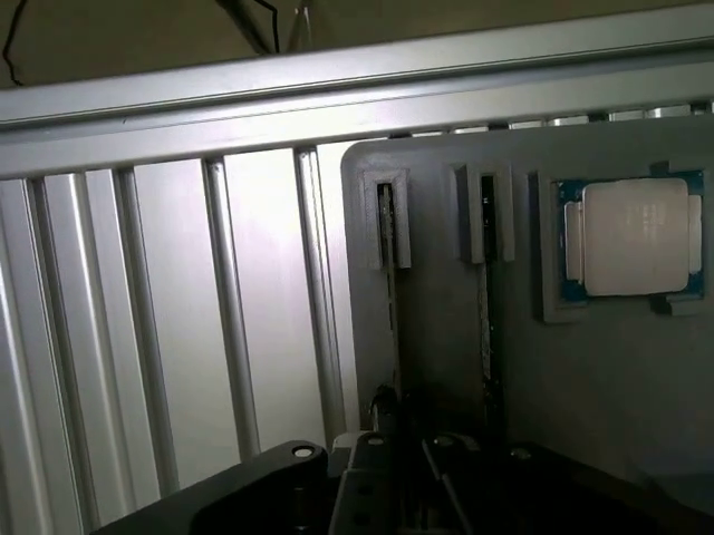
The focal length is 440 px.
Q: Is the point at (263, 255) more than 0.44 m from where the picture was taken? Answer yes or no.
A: no
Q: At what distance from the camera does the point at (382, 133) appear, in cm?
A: 17.8 cm
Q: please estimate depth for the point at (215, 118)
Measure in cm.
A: 18.2 cm
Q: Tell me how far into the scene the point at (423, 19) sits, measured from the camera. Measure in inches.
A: 40.1 in
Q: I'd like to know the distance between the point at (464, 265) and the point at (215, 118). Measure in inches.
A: 4.7 in
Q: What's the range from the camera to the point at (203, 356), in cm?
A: 19.3 cm
